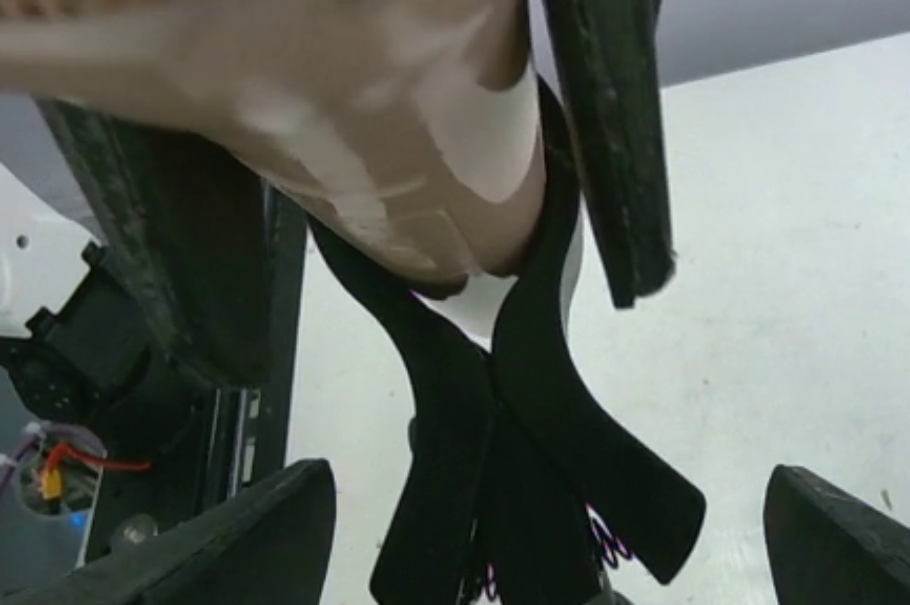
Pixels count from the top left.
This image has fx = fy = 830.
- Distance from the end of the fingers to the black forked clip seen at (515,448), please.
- About 26 millimetres straight-line.
